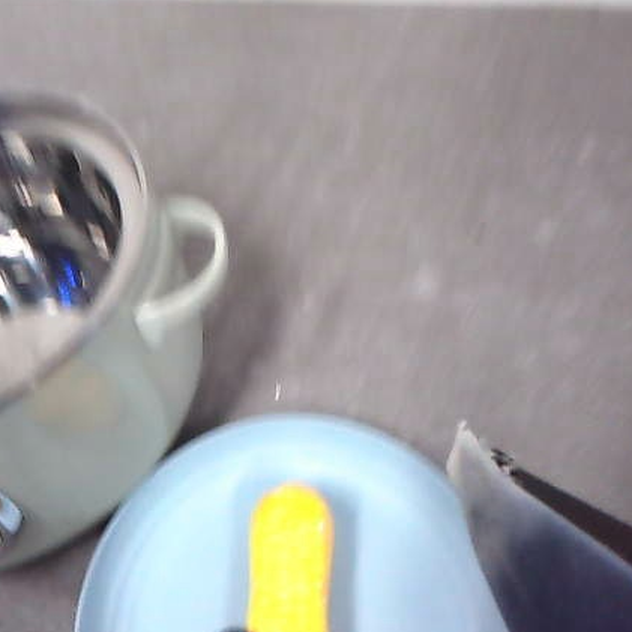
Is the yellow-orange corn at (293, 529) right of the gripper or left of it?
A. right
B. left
A. right

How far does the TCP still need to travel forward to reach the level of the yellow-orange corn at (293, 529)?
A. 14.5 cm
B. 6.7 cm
A. 14.5 cm

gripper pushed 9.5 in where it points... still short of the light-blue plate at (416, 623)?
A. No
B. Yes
A. No

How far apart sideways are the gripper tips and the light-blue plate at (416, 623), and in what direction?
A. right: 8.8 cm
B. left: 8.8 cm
A. right: 8.8 cm

